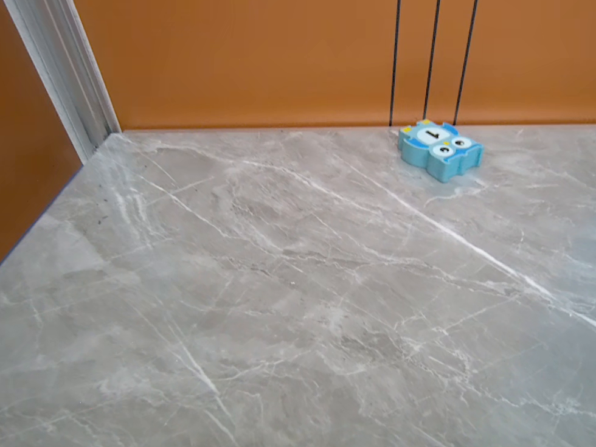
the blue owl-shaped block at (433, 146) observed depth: 37.1 centimetres.
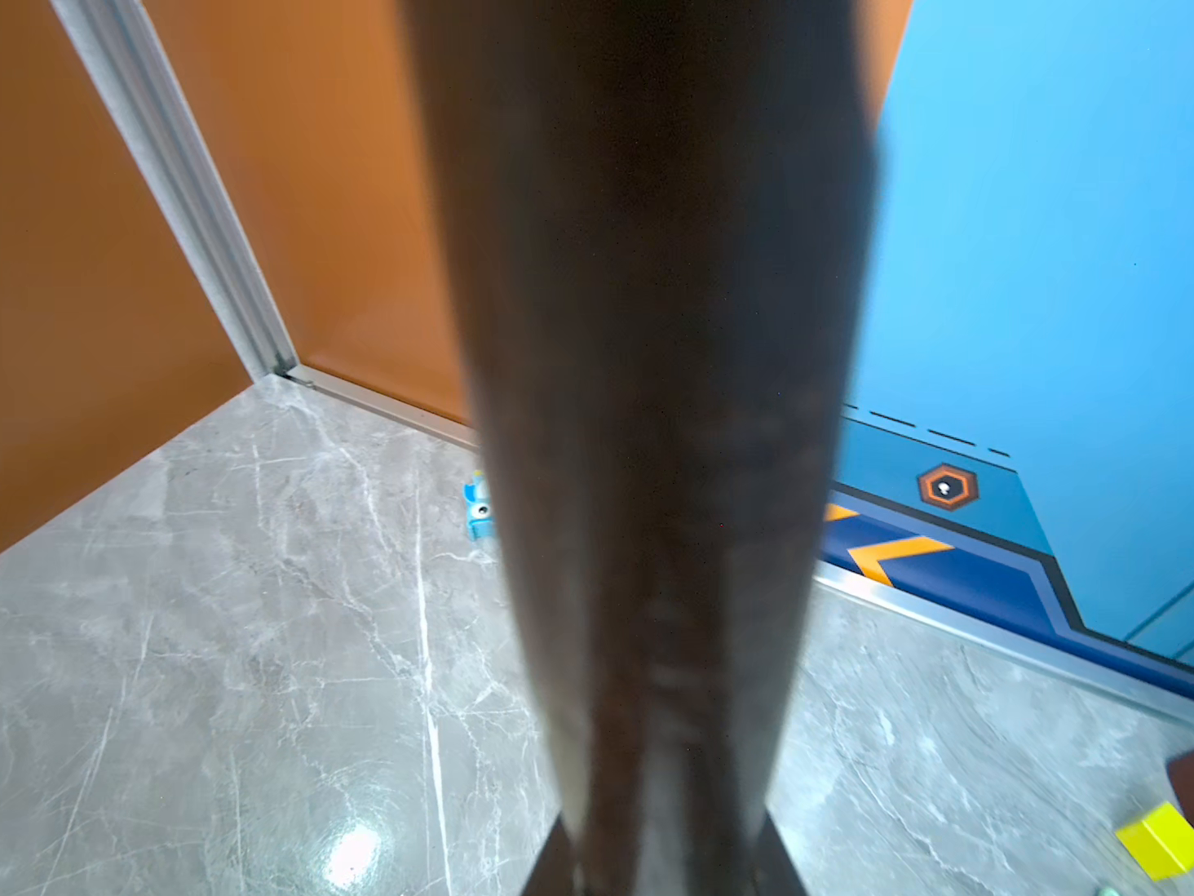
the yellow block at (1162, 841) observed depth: 35.6 centimetres.
